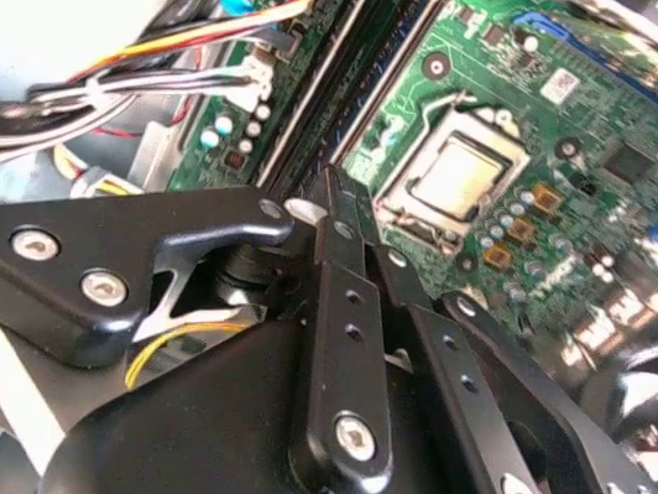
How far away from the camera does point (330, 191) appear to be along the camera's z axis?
0.15 meters

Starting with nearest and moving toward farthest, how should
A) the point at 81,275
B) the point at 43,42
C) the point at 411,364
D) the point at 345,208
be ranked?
the point at 81,275 → the point at 411,364 → the point at 345,208 → the point at 43,42

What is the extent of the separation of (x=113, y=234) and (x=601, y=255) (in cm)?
25.2

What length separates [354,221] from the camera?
5.34 inches

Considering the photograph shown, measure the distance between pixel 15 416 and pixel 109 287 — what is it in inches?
0.89

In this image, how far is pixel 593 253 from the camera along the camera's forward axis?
0.26 m

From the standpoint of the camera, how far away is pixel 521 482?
0.07m

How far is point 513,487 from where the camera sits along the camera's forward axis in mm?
70

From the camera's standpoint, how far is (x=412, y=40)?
19.3 cm

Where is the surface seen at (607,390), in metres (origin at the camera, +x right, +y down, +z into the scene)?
(0.128, 0.066, 0.233)

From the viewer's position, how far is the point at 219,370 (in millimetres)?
73

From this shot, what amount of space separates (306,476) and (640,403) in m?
0.21

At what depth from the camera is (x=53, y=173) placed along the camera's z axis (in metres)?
0.20

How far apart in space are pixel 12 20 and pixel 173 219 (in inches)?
7.50

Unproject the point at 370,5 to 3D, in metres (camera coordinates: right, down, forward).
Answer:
(0.016, -0.094, 0.188)

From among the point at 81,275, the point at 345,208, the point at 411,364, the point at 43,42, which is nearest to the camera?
the point at 81,275

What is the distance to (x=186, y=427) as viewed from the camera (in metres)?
0.06

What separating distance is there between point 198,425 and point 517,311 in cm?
25.4

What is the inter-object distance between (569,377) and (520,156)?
0.12 meters

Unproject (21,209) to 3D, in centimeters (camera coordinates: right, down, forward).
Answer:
(-5.0, -0.6, 7.6)

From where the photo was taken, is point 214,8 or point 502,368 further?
point 214,8

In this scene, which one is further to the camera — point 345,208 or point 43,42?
point 43,42
